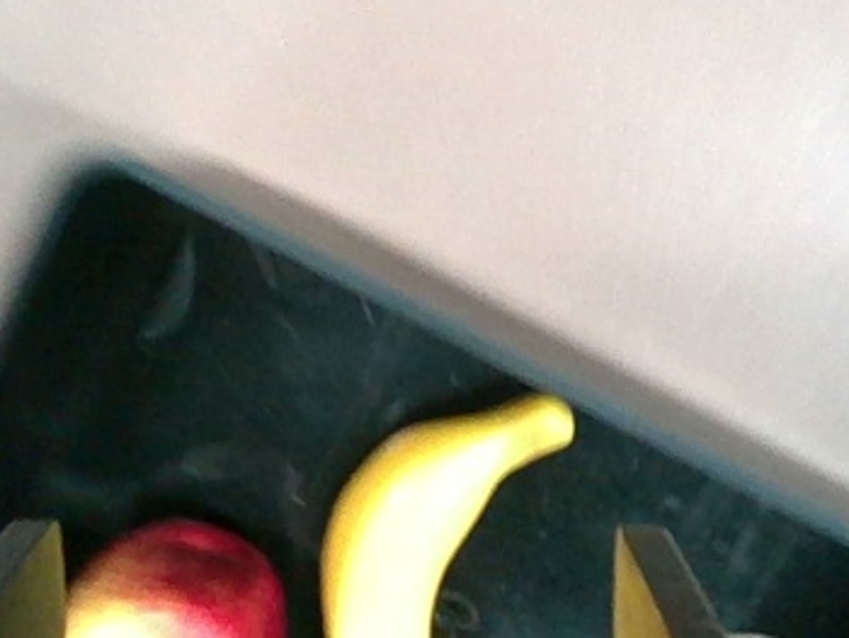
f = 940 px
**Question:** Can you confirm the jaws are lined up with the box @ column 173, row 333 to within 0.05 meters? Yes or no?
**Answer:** No.

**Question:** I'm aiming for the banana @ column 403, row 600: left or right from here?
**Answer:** Right.

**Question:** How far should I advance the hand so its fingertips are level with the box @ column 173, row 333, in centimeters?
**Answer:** Around 15.1 centimeters.

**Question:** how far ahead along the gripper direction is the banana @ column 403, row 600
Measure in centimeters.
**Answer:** Around 11.8 centimeters.

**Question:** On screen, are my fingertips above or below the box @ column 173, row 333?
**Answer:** Below.

